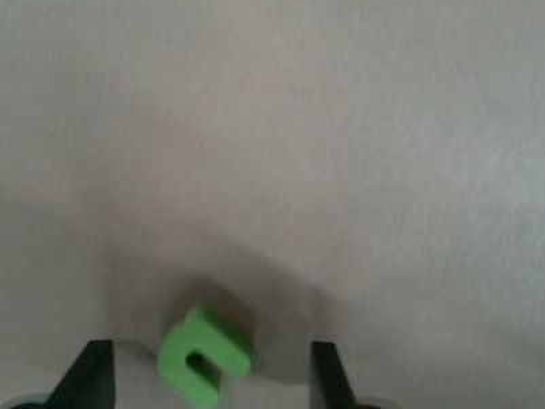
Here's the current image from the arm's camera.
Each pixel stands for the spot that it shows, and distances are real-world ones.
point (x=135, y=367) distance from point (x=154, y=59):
9 cm.
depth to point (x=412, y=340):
16 cm.
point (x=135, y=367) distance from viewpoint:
16 cm.
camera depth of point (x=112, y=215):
15 cm.
